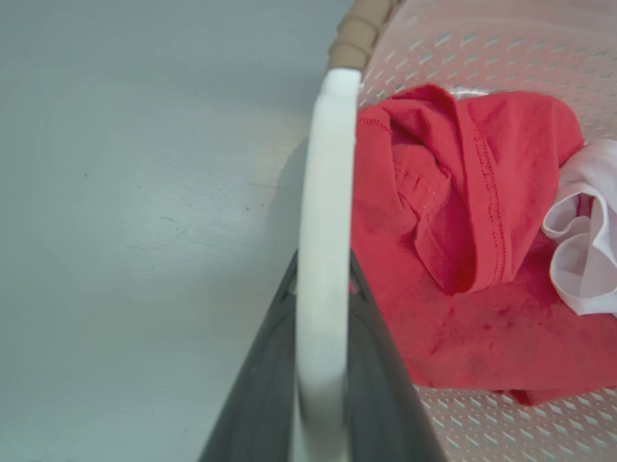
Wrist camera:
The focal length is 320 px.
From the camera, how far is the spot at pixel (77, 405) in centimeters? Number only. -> 18.4
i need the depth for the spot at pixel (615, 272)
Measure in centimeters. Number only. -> 15.8
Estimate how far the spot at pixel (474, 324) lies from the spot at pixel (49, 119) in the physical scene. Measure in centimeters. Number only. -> 27.8
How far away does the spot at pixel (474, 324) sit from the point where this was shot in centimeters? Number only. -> 17.5
